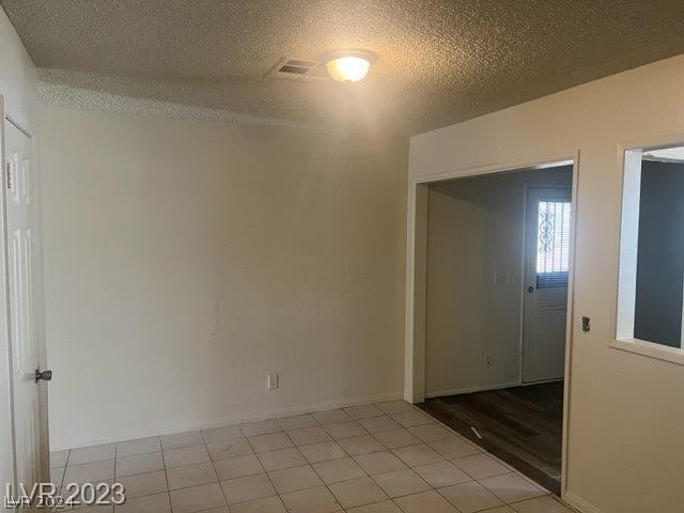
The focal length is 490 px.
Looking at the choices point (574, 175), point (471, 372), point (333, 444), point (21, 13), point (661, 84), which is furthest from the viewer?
point (471, 372)

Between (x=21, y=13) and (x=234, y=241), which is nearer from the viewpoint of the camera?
(x=21, y=13)

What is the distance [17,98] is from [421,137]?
294 cm

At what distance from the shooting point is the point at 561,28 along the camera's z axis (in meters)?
1.94

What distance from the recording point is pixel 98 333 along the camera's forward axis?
3.50m

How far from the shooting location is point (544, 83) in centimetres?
266

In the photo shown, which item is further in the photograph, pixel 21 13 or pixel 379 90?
pixel 379 90

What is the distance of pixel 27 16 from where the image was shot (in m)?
1.89

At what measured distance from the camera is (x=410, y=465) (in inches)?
129

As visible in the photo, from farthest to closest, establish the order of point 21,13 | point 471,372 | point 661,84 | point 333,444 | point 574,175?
point 471,372 > point 333,444 > point 574,175 > point 661,84 > point 21,13

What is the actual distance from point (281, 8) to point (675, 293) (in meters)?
4.65

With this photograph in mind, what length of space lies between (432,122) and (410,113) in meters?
0.34

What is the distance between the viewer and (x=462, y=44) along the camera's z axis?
6.93 ft

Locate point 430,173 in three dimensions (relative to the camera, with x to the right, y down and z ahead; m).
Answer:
(0.73, -0.68, 4.05)

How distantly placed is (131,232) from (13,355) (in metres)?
1.76

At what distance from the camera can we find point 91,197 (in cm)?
343

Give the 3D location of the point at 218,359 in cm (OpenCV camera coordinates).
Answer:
(-97, 81, 384)

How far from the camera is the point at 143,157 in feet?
11.6

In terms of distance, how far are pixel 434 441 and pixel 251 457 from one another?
133cm

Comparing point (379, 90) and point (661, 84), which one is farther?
point (379, 90)

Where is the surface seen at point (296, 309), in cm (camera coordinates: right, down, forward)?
(-37, 44, 405)

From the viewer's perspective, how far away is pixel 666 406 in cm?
230

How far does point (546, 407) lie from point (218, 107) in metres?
3.66
